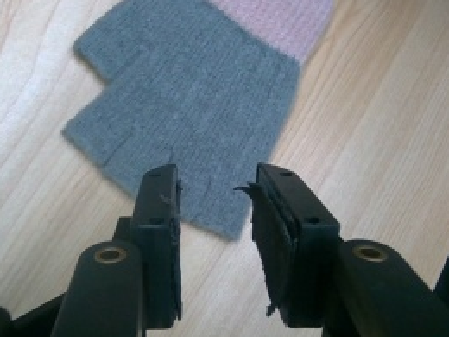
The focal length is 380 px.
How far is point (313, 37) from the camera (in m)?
0.208
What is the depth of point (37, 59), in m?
0.178
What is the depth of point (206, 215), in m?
0.178
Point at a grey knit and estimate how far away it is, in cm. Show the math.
Position in the image: (190, 109)
Edge pixels: (98, 70), (273, 143)
Size in pixels = √((273 - 98)² + (143 - 70)²) = 190 px
Physical size ≈ 9.3 cm
Depth = focal length × physical size / size in pixels = 380 × 9.3 / 190 = 18.6 cm
